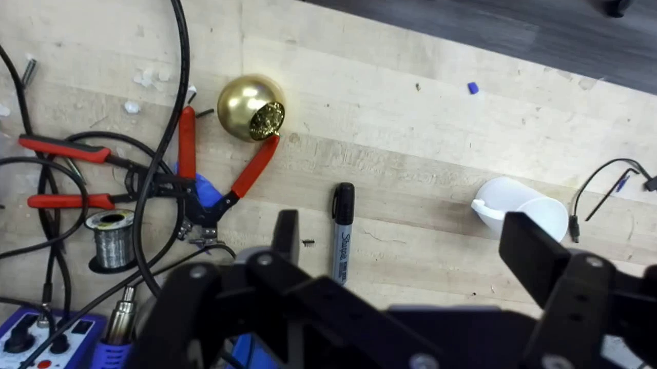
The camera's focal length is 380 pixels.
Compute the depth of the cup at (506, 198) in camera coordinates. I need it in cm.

about 43.0 centimetres

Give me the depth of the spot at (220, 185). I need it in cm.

about 44.6 centimetres

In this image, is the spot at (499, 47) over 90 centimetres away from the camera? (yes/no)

yes

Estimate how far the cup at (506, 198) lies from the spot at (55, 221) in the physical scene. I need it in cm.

about 51.6 centimetres

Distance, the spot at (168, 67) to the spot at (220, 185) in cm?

about 14.0 centimetres

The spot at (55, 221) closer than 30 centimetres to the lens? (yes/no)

no

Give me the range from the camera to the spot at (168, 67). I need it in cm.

about 39.7 centimetres

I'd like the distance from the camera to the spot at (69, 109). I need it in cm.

about 40.2 centimetres

